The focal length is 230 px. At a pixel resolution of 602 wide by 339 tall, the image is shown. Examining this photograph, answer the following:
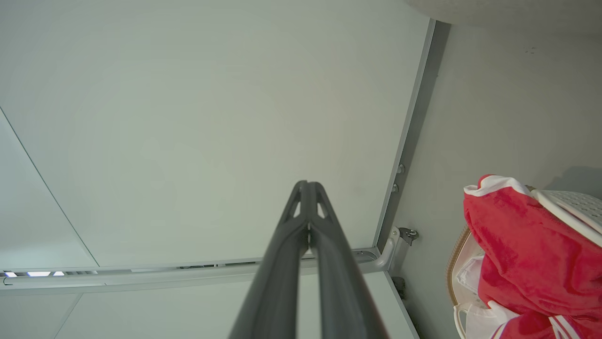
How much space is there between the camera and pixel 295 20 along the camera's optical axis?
0.597 meters

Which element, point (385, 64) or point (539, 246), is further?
point (385, 64)

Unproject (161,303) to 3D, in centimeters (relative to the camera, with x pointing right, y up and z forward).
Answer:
(-53.5, -45.2, 84.7)

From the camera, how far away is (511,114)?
1.640ft

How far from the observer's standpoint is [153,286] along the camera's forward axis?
90.4cm

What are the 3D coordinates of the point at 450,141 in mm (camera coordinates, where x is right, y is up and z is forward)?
(454, 134, 698)

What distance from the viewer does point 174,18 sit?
0.543 meters

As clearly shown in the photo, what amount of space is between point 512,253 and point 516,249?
0.040 ft

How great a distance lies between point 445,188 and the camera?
73.0 cm

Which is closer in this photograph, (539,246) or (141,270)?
(539,246)

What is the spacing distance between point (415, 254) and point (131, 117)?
1080 mm

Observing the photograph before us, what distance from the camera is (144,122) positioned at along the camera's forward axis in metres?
0.658

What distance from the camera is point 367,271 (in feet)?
3.164

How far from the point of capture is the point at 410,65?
0.680 meters

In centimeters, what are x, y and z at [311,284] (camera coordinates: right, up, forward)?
(3.4, -37.6, 86.8)

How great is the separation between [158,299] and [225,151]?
641 millimetres

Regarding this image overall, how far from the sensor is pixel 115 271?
947mm

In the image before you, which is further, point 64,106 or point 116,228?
point 116,228

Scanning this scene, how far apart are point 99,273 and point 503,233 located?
1.333m

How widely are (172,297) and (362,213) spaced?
83.5 centimetres

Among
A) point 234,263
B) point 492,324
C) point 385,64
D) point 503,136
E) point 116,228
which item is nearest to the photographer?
point 492,324

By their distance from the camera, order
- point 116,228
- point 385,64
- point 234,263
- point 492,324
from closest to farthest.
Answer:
point 492,324 → point 385,64 → point 116,228 → point 234,263

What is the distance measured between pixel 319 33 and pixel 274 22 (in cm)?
12.2
